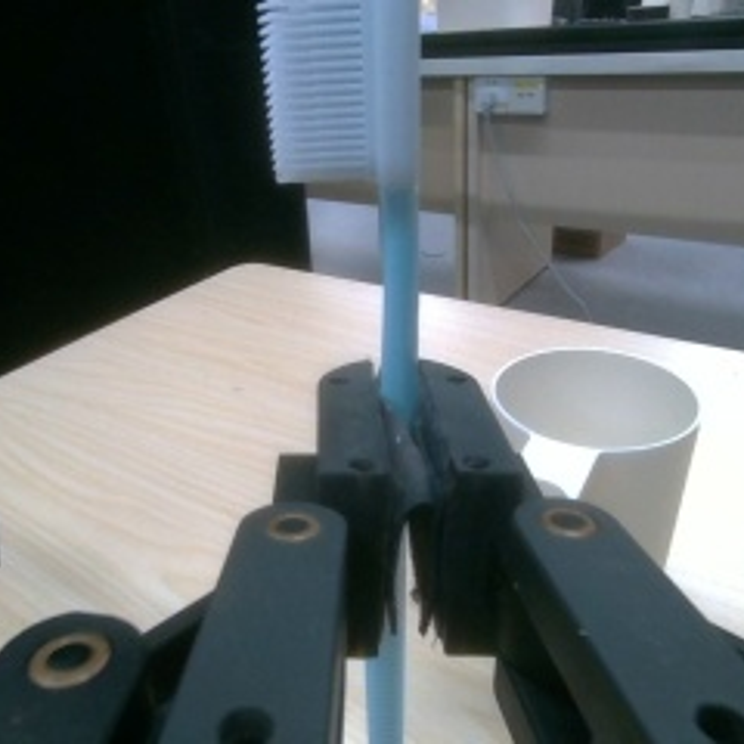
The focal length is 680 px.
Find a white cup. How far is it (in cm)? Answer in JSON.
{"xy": [599, 410], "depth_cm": 28.8}
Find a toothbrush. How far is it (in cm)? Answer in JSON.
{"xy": [339, 41], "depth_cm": 8.5}
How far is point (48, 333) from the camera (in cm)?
123.4
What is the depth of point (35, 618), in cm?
30.9
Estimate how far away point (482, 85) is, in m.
1.584
